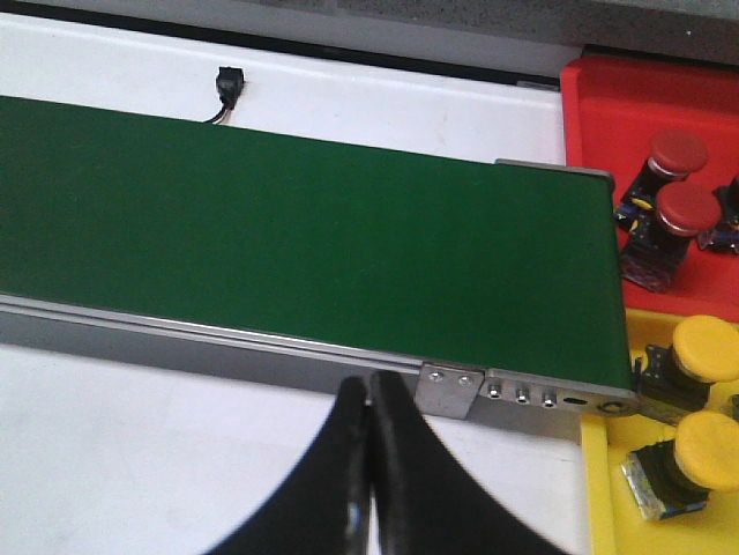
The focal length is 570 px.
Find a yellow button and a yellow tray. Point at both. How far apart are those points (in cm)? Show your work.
Yellow button: pixel (704, 340), depth ≈ 30.0 cm
Yellow tray: pixel (619, 531), depth ≈ 31.7 cm
Difference in the image plane ≈ 11.4 cm
Depth difference = 31.7 − 30.0 = 1.7 cm
Straight-line distance = √(difference in the image plane² + depth difference²) = √(11.4² + 1.7²) = 11.5 cm
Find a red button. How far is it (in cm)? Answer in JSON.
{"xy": [678, 150], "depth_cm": 37.8}
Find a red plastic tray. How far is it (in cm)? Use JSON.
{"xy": [619, 101], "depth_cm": 51.1}
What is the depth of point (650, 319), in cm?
36.2
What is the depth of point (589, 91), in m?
0.509
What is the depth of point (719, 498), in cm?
32.8
